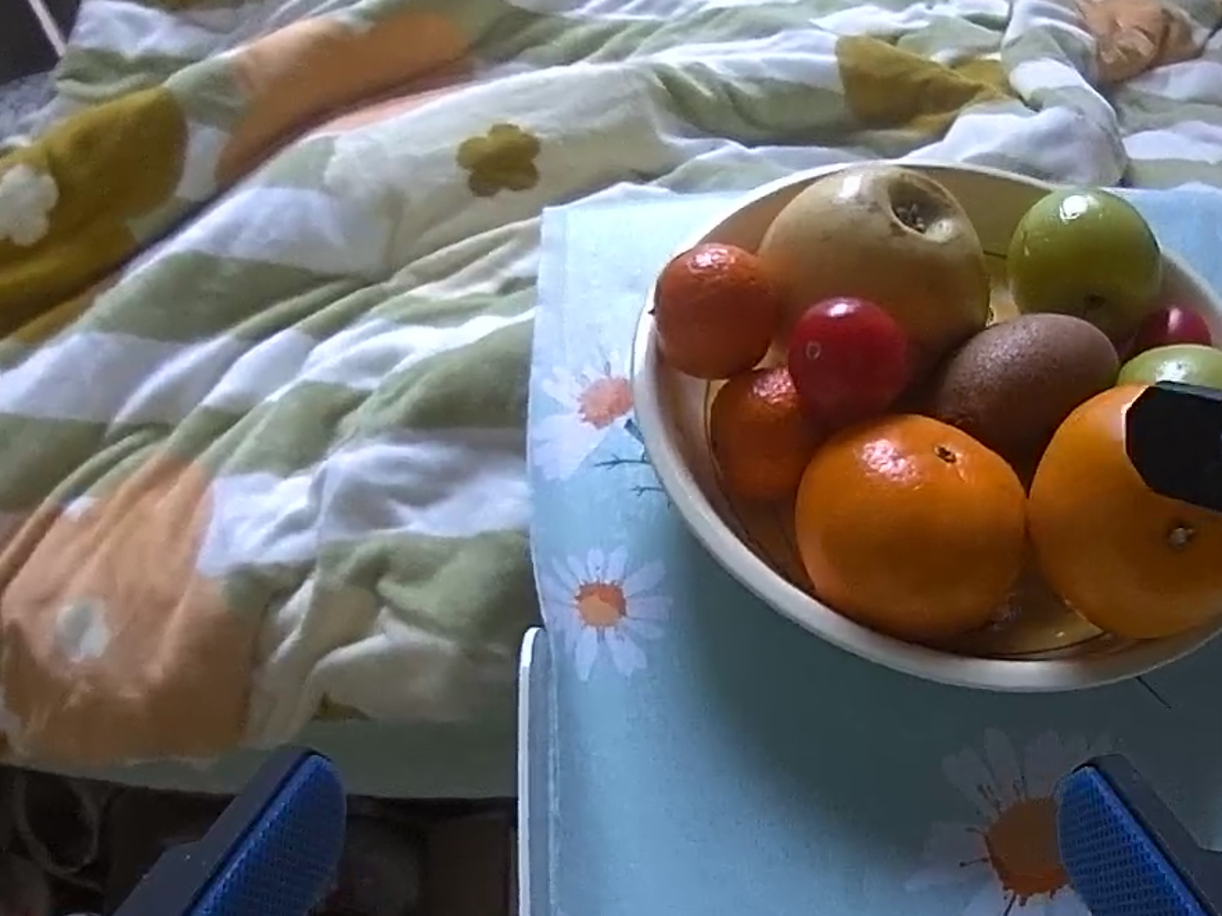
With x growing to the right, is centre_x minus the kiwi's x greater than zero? no
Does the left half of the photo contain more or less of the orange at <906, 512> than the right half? less
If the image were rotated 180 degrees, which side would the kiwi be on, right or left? left
